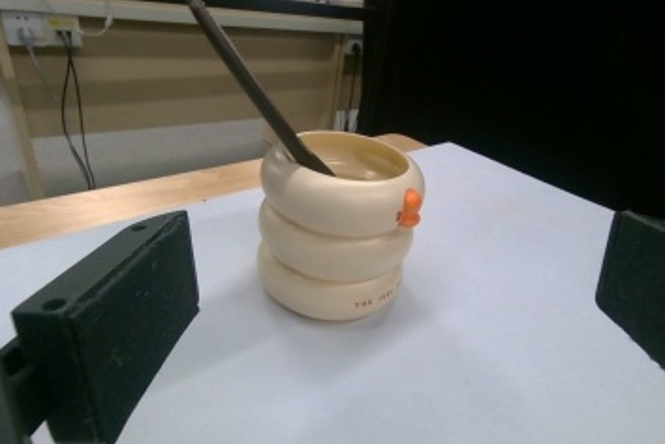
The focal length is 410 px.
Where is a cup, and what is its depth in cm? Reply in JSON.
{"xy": [337, 222], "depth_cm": 22.6}
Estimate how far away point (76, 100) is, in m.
1.25
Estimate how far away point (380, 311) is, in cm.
28.5
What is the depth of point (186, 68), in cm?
143.8
